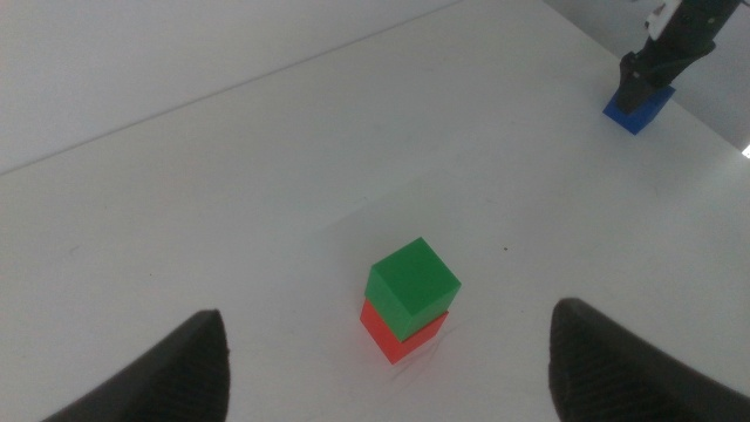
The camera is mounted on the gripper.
Determine the left-right offset of the green cube from the fingertips. -> 2.5 cm right
Ignoring left-right and up-down, how far ahead of the fingers along the gripper's pointing direction is the green cube? -> Approx. 25.3 cm
